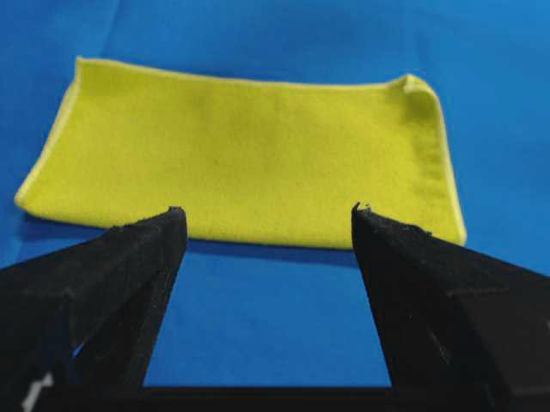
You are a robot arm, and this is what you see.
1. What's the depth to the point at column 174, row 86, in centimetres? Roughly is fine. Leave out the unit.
42
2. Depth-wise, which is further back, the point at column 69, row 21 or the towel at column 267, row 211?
point at column 69, row 21
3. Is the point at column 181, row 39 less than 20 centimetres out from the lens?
nope
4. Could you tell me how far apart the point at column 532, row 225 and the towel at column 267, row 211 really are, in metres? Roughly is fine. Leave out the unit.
0.17
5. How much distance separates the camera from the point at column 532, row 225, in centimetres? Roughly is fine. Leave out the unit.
35
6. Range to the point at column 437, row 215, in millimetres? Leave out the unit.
349
